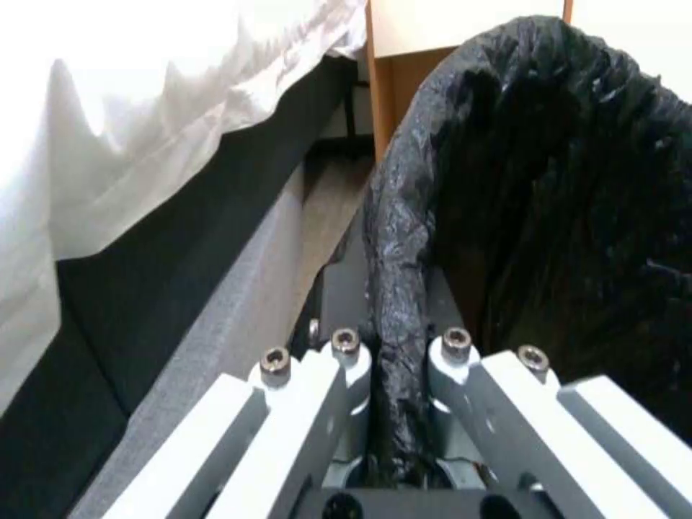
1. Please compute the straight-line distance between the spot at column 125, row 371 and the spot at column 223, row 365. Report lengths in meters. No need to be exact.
0.10 m
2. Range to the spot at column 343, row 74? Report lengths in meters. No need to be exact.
0.90 m
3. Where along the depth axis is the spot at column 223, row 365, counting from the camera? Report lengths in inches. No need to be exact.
14 in
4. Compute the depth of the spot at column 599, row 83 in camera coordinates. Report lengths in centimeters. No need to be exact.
15 cm
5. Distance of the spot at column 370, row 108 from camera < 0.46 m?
No
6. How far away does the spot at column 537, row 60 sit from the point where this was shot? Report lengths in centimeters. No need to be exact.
14 cm
